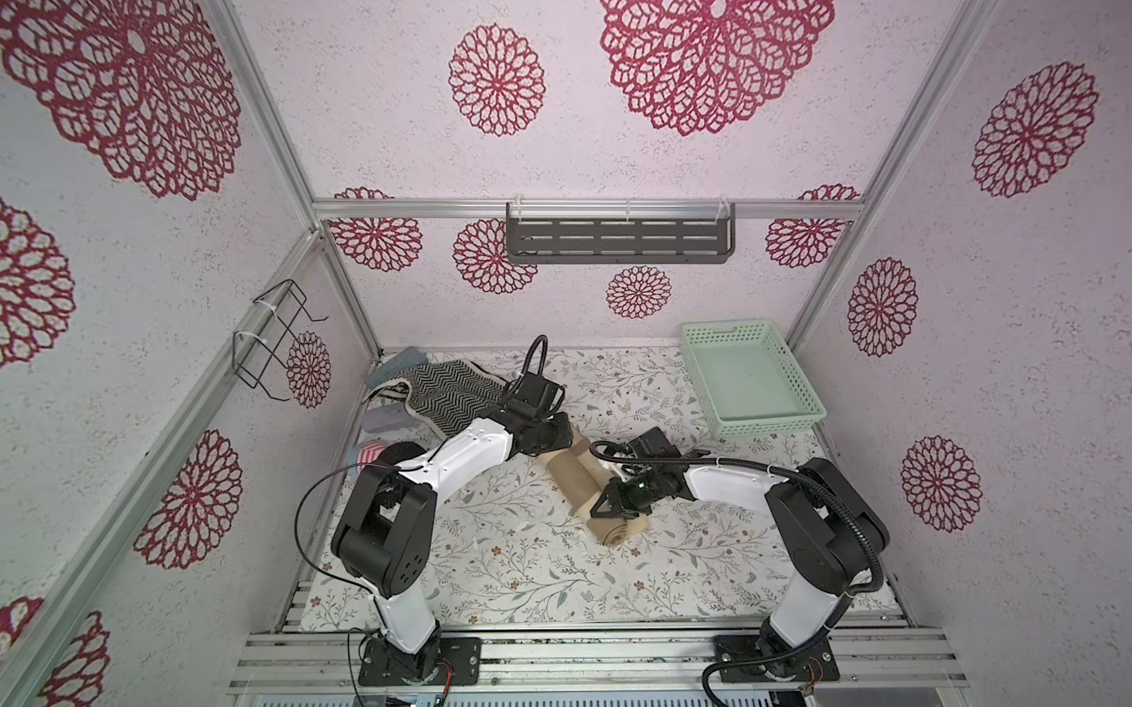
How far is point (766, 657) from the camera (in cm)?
68.1
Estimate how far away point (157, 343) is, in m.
0.606
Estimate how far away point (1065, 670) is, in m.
0.597
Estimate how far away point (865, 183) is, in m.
0.923
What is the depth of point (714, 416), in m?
1.002
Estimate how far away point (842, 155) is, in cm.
88.3
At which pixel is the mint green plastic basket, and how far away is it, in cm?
(747, 379), 117.6 cm
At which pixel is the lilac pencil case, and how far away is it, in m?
(379, 418), 1.106 m
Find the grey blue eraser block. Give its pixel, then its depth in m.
(411, 357), 1.186 m
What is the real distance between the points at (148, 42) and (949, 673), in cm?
155.0
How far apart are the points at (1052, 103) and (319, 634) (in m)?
1.412
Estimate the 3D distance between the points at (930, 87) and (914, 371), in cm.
50.4
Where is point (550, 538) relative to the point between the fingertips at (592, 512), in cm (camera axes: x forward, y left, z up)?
1.2, 8.5, -5.5
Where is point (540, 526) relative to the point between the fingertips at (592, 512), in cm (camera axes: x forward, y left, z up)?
2.7, 10.5, -3.6
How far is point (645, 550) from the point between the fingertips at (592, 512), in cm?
13.1
